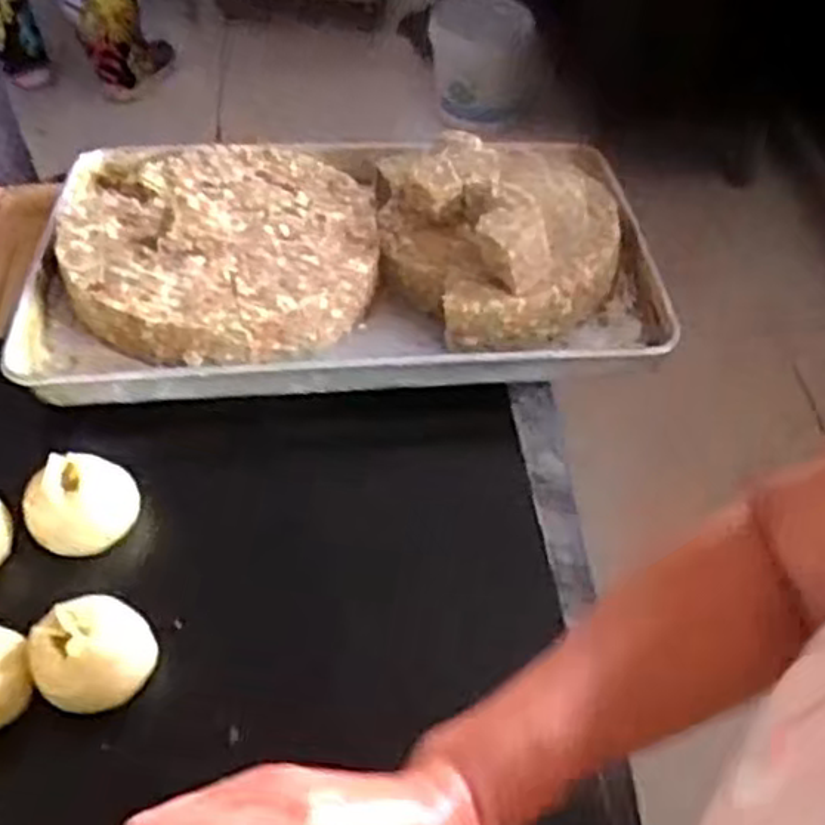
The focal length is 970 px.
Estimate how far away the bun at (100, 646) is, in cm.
67.8
